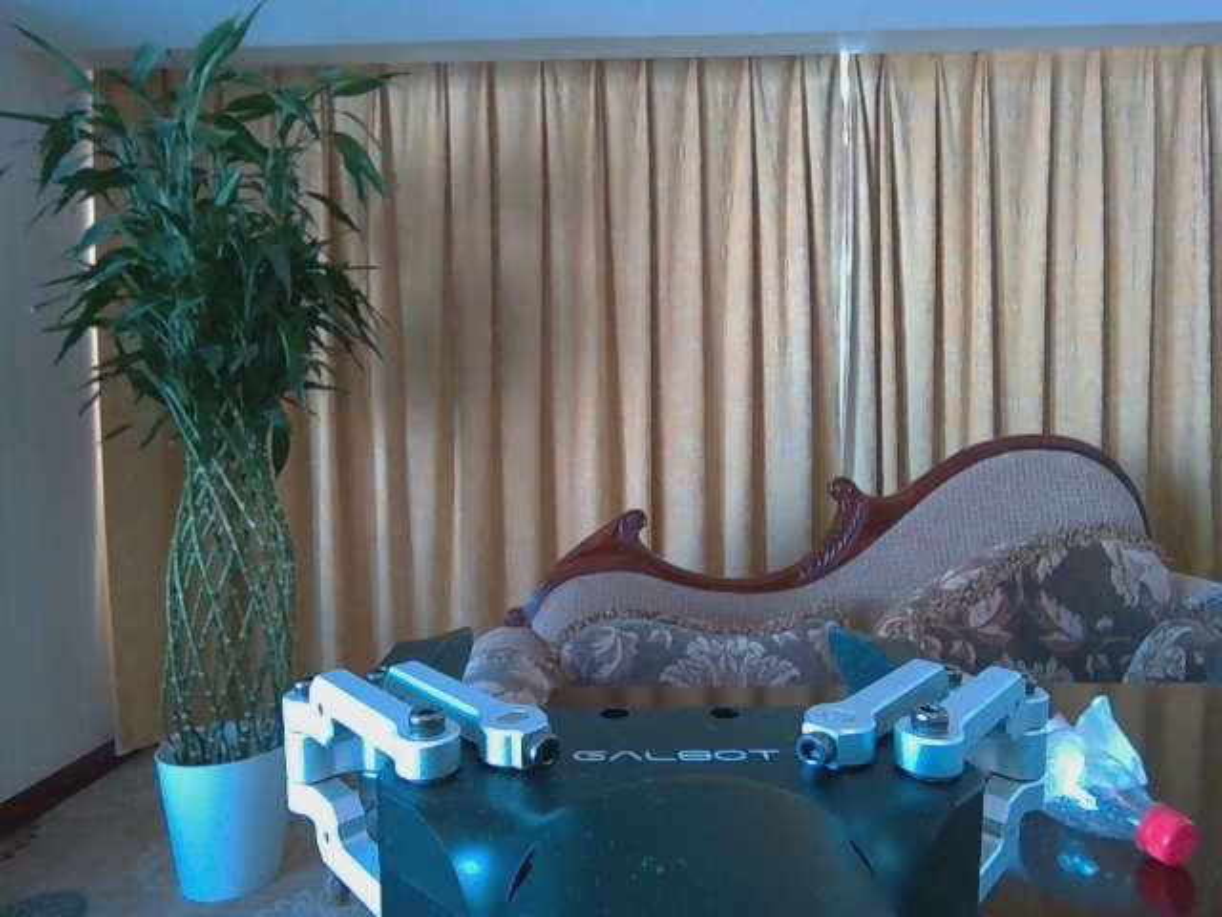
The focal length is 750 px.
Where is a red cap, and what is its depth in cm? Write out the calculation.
Pixel: (1169, 835)
Endpoints: (1156, 857), (1179, 813)
Apparent span = sqrt((1179 - 1156)^2 + (857 - 813)^2) = 50 px
Physical span: about 3.1 cm
Depth = focal length * physical span / apparent span = 750 * 3.1 / 50 = 46.5 cm
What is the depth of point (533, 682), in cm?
157.2
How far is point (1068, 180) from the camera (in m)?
2.49
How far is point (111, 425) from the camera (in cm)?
250.7
